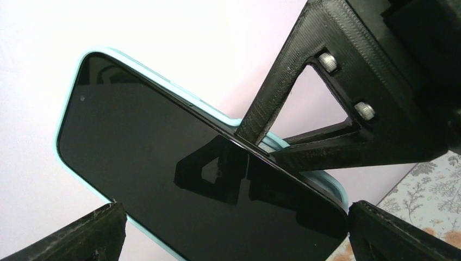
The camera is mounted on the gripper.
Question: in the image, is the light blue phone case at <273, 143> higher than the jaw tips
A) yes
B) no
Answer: A

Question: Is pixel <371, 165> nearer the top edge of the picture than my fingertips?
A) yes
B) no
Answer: A

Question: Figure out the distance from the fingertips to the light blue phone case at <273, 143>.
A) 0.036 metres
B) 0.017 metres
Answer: A

